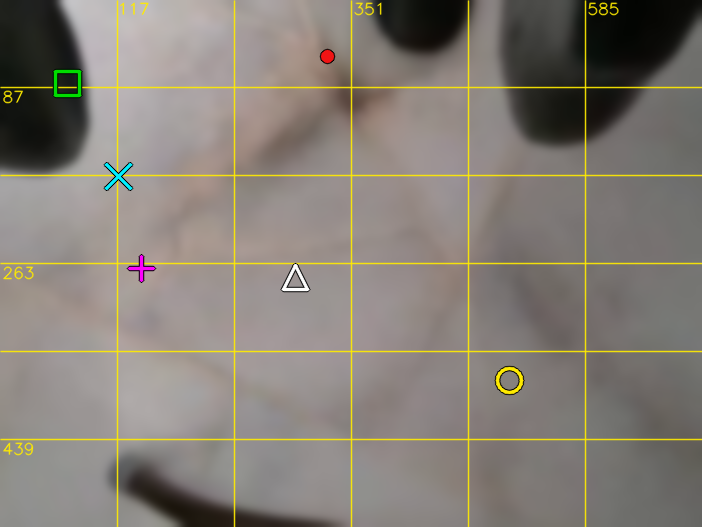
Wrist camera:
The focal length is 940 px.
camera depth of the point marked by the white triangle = 67 cm
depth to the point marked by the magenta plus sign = 67 cm
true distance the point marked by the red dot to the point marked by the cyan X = 17 cm
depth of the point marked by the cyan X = 66 cm
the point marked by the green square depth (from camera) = 10 cm
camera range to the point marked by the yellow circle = 67 cm
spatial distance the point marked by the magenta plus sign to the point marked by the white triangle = 11 cm
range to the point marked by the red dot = 64 cm
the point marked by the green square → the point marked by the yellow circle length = 60 cm
